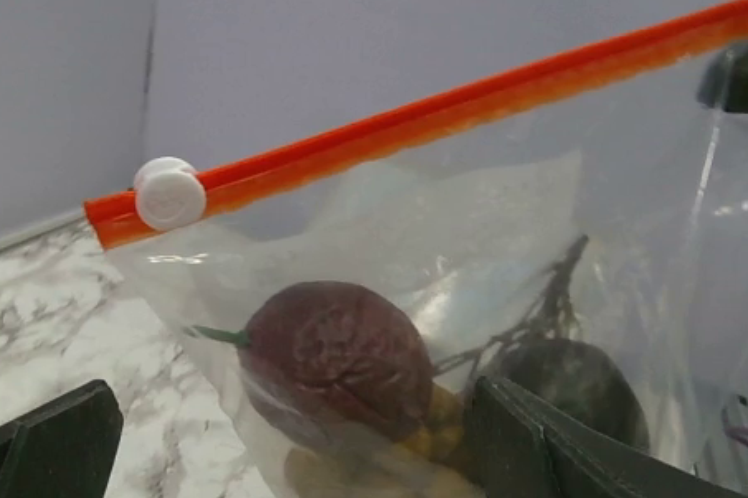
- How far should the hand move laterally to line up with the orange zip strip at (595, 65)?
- right 8.2cm
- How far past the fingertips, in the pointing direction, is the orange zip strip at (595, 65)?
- 8.4cm
